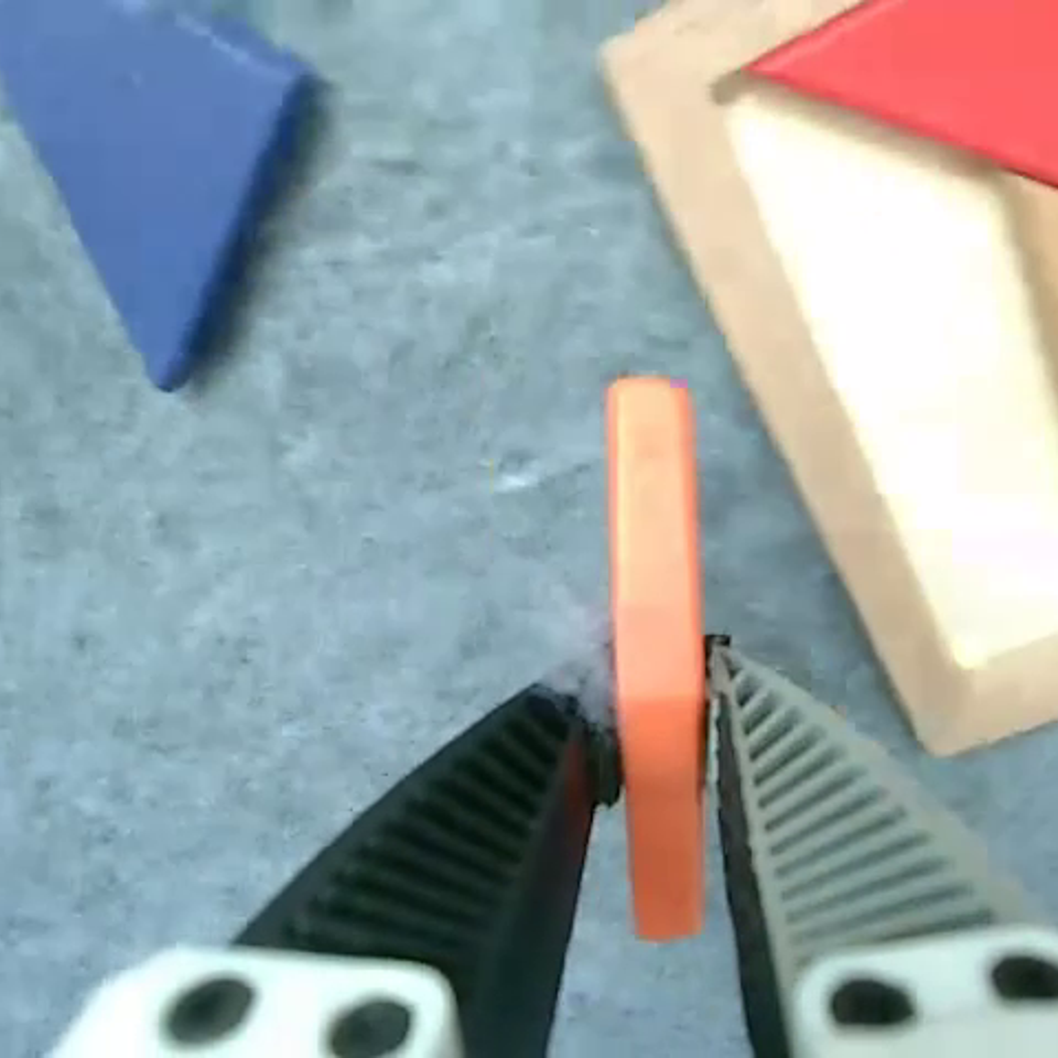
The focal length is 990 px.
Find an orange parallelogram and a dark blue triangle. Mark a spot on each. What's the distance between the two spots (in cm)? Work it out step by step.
Orange parallelogram: at (657, 596), depth ≈ 11.3 cm
Dark blue triangle: at (157, 115), depth ≈ 11.6 cm
Difference across the image ≈ 8.0 cm
Depth difference = 11.6 − 11.3 = 0.3 cm
Distance = √(difference across the image² + depth difference²) = √(8.0² + 0.3²) = 8.0 cm
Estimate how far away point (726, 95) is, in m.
0.119
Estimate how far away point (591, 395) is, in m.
0.143
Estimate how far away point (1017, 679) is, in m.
0.158
